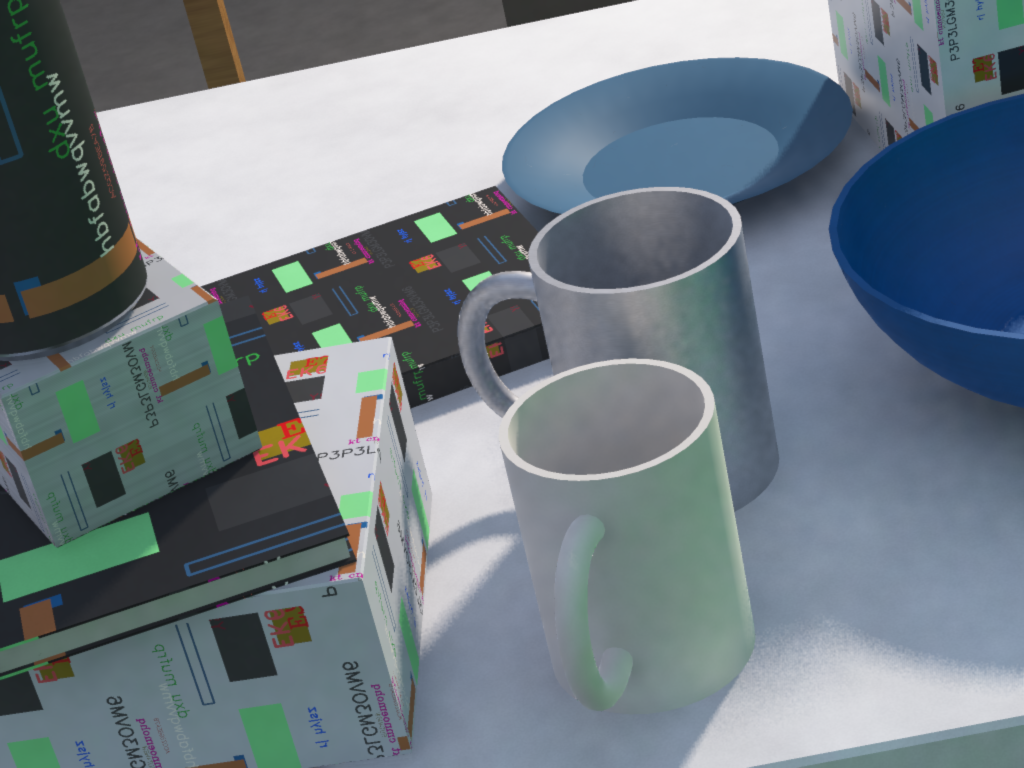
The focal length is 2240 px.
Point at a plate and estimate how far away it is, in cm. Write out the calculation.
Position in the image: (679, 132)
Opposite edges: (509, 142), (850, 124)
Apparent span = √((850 − 509)² + (142 − 124)²) = 341 px
Actual span ≈ 16.2 cm
Depth = focal length × actual span ÷ apparent span = 2240 × 16.2 ÷ 341 = 106.4 cm
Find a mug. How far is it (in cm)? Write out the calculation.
Position in the image: (630, 534)
Opposite edges: (596, 362), (658, 711)
Apparent span = √((658 − 596)² + (711 − 362)²) = 354 px
Actual span ≈ 11.4 cm
Depth = focal length × actual span ÷ apparent span = 2240 × 11.4 ÷ 354 = 72.1 cm
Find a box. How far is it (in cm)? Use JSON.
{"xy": [125, 411], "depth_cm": 71.2}
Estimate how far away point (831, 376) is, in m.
0.869
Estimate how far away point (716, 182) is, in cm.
101.8
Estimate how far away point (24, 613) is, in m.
0.689
